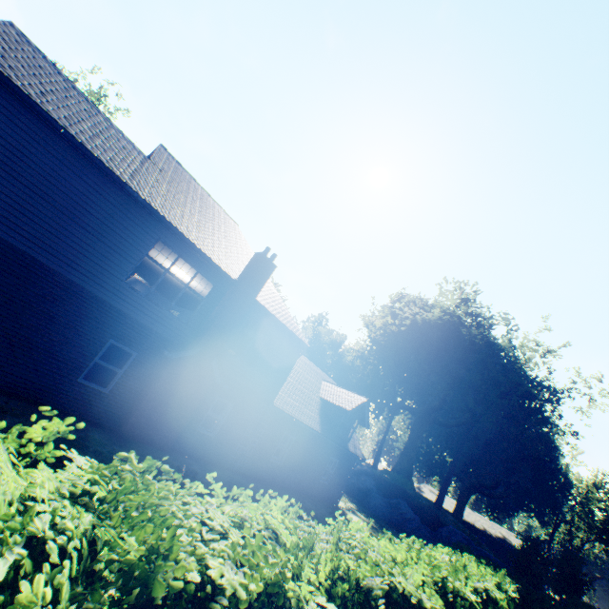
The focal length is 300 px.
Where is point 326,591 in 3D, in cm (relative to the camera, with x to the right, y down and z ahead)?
(31, 398, 423)

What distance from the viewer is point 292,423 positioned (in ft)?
55.1

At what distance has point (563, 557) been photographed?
38.1 m

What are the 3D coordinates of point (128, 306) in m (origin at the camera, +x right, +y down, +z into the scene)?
(-6.11, 0.08, 10.60)

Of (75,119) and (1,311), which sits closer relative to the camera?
(1,311)

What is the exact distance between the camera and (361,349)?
56750 mm

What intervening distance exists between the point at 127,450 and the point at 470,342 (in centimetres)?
4116

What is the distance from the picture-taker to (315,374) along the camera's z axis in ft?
77.2

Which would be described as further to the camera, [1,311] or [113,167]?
[113,167]

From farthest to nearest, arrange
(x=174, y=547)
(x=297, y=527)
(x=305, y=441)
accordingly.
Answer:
(x=305, y=441), (x=297, y=527), (x=174, y=547)

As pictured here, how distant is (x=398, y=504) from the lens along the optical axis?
27.8m

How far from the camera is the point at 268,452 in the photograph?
624 inches

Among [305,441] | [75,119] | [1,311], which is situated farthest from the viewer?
[305,441]

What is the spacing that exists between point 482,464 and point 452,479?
1091 centimetres

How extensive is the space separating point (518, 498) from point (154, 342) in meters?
66.8

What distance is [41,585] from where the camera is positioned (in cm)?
161

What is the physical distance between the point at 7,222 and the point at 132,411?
683 centimetres

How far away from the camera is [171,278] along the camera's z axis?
18609 millimetres

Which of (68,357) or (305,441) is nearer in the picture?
(68,357)

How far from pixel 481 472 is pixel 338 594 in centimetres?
6629

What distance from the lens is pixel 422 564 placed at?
6.13 m

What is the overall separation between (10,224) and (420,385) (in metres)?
46.9

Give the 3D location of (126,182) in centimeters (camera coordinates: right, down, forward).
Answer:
(-579, -397, 988)
